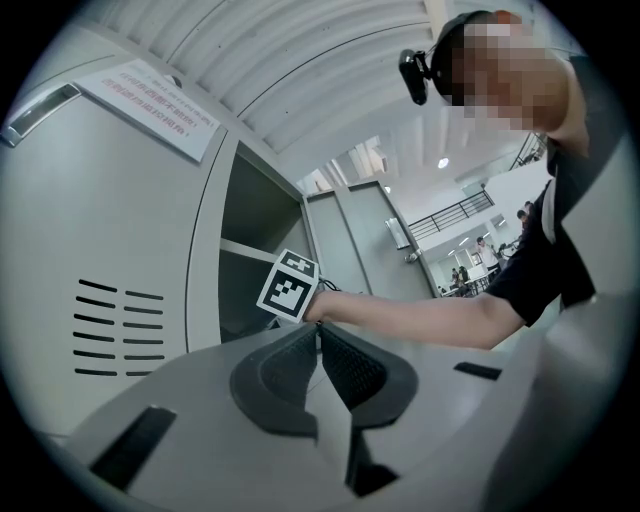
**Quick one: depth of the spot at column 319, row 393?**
17.6 cm

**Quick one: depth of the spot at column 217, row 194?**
16.9 cm

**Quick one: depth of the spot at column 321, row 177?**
370.5 cm

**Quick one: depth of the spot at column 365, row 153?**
375.3 cm

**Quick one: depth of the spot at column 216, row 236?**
15.1 cm

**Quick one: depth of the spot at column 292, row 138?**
115.4 cm

